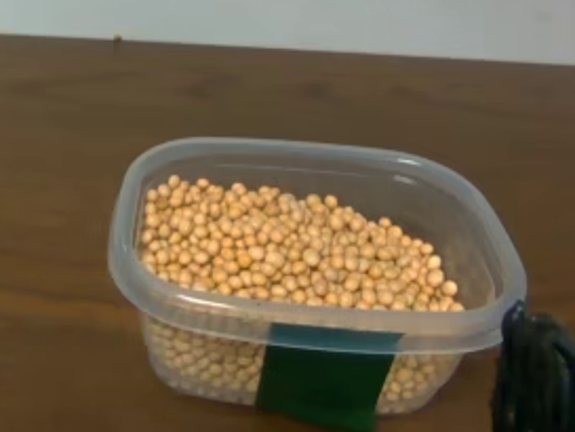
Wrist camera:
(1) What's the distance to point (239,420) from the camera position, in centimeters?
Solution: Depth: 29.4 centimeters.
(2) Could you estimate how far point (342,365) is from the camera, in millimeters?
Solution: Around 270 millimeters.
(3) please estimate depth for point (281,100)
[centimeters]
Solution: 52.8 centimeters.
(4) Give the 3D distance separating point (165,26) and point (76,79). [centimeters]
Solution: Looks like 10.7 centimeters.
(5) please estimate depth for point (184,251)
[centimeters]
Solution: It's 28.9 centimeters away.
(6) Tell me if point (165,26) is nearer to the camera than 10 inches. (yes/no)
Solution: No.
